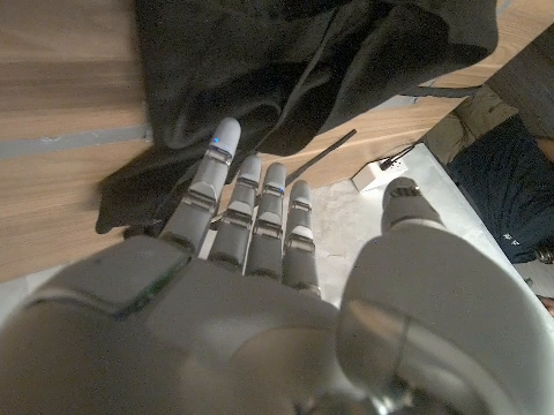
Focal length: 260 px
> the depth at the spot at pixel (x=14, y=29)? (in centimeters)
15.4 cm
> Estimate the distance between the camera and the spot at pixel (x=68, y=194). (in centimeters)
28.1 cm
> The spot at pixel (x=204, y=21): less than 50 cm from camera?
yep
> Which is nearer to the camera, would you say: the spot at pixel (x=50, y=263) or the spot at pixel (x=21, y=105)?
the spot at pixel (x=21, y=105)
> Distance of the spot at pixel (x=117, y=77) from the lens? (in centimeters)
20.5 cm
